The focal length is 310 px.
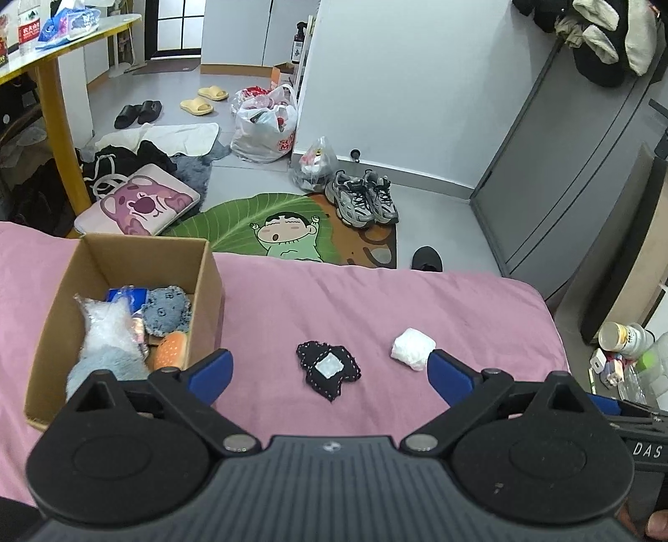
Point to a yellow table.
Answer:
[54, 84]

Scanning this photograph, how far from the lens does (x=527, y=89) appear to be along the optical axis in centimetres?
93.9

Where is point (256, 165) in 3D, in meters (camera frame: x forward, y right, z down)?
(1.235, -0.315, -0.482)

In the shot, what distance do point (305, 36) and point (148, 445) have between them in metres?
1.464

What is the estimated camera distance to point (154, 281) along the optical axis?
1.016 feet

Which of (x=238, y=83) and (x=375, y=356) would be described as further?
(x=238, y=83)

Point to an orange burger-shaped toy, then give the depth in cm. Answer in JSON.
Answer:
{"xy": [169, 349], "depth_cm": 25.9}

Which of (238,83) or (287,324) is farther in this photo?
(238,83)

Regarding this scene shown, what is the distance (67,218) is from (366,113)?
118.9cm

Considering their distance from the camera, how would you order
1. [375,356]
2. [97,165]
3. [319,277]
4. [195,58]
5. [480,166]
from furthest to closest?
1. [195,58]
2. [480,166]
3. [97,165]
4. [319,277]
5. [375,356]

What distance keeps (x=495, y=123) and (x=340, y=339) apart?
4.199 feet

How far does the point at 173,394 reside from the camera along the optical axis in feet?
0.257

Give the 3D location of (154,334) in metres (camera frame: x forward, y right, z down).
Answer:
(0.290, -0.188, 0.060)

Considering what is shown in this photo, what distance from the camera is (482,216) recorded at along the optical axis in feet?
4.424

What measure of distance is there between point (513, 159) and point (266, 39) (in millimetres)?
1798

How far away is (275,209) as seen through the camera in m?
1.094

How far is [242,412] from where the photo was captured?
0.278 meters

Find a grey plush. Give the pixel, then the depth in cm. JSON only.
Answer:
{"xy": [167, 309], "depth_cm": 29.4}

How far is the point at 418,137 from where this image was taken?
1197 millimetres

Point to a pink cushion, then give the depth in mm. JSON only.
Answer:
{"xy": [138, 204], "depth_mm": 845}

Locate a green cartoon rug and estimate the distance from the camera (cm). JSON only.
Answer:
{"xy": [267, 225], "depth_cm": 104.4}

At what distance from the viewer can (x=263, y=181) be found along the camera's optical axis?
1.184 meters

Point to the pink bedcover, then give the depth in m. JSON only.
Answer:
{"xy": [418, 300], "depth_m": 0.401}
